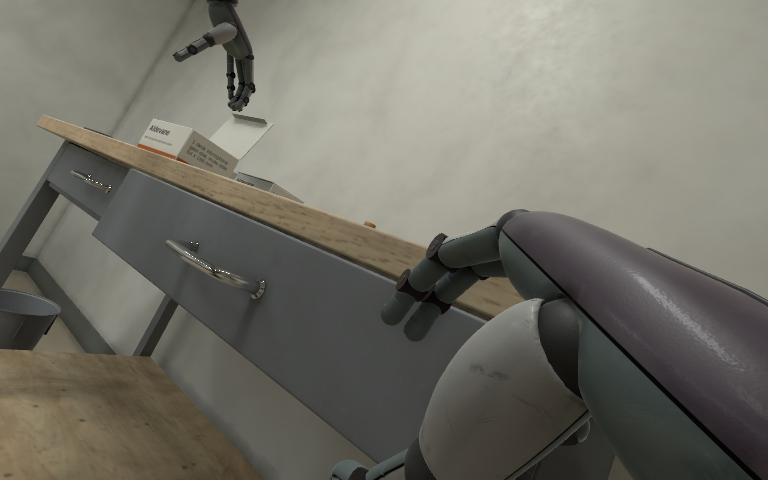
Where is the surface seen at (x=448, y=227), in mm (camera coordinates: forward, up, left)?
(1043, 38, -194)

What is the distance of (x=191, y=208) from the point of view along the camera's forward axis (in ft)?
1.43

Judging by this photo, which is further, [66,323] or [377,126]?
[66,323]

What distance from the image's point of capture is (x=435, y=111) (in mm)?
1215

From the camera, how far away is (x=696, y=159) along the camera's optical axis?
0.82m

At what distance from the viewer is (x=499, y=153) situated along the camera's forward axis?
105.1 centimetres

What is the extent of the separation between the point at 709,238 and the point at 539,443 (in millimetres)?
961

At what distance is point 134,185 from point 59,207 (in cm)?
252.1

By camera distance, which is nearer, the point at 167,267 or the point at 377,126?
the point at 167,267

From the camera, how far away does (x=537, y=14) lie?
1.16 meters

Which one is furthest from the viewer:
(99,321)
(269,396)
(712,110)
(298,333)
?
(99,321)

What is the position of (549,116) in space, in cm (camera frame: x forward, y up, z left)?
(101.9, 36.3, -48.6)

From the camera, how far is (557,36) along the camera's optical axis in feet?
3.60

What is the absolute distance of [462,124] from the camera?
1146 mm

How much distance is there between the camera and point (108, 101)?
2350 millimetres

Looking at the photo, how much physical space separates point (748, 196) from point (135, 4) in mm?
3261

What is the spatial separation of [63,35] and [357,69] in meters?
1.99

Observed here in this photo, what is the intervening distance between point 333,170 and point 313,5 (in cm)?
108.2

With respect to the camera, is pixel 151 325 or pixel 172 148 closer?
pixel 172 148

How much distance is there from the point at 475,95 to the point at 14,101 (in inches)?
102.78

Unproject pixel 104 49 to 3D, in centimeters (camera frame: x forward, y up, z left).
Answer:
(225.8, 124.0, 181.9)

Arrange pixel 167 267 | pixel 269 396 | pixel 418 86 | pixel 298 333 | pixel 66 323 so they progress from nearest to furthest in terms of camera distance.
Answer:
pixel 298 333 < pixel 167 267 < pixel 269 396 < pixel 418 86 < pixel 66 323

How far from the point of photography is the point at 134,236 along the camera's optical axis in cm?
47.4
